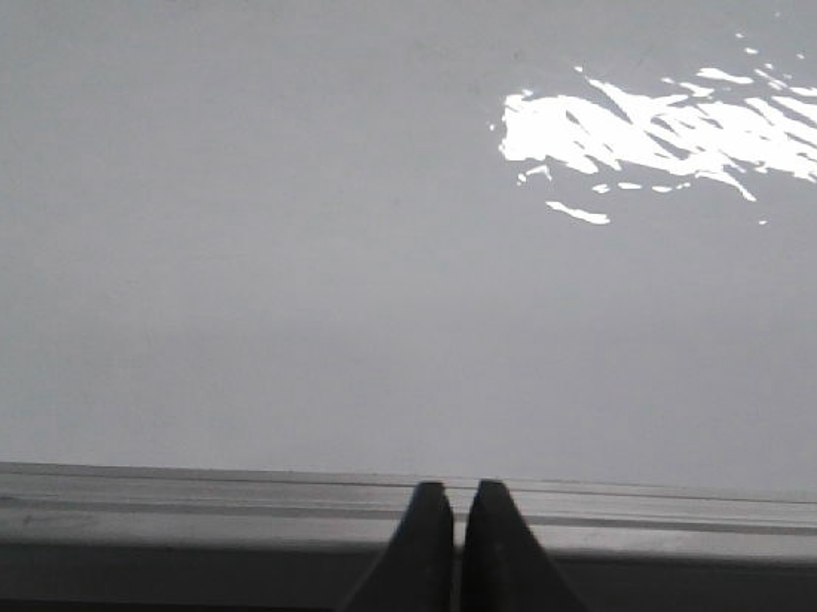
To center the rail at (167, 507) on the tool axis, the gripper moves 7 centimetres to the left and 3 centimetres down.
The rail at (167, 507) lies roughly 9 centimetres from the fingertips.
